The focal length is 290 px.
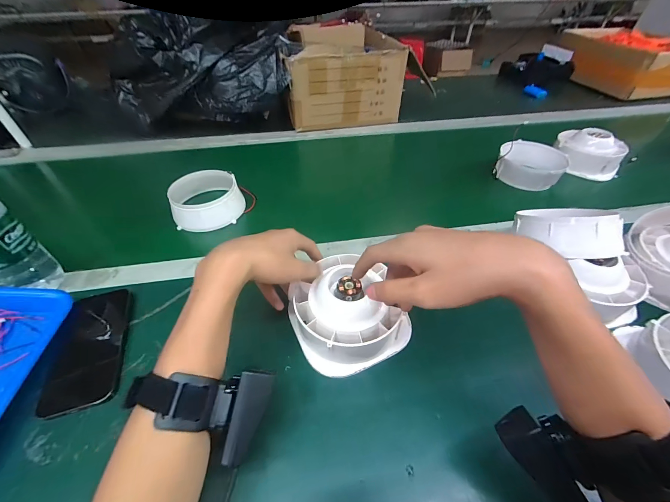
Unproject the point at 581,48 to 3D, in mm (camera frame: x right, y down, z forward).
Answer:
(831, -685, 975)

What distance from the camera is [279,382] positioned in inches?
12.26

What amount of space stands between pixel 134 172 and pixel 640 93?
152.9cm

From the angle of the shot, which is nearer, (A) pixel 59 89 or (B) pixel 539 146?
(B) pixel 539 146

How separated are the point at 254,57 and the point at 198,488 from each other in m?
0.759

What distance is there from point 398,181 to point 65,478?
2.889ft

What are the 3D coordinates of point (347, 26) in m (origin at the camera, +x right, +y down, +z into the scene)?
(0.033, -0.588, 0.757)

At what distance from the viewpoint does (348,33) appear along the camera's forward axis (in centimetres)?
76.2

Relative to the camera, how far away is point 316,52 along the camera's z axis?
64.1 cm

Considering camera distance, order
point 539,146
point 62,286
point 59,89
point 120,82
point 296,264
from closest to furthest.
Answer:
point 296,264 < point 62,286 < point 539,146 < point 120,82 < point 59,89

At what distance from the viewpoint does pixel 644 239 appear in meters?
0.402

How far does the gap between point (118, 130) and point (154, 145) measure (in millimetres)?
282

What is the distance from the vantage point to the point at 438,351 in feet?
1.109

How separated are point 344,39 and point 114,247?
890 mm

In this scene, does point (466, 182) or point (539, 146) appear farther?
point (466, 182)

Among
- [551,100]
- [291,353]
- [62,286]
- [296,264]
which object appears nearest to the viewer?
[296,264]

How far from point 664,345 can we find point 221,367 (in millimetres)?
436

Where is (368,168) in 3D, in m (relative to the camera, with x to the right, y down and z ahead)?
(0.102, -0.251, 0.880)

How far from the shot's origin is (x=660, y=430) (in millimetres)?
166

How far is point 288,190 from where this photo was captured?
86.3cm

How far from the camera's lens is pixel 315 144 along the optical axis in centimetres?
82.4

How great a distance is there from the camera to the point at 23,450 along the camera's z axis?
0.274 m

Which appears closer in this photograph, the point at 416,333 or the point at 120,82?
the point at 416,333
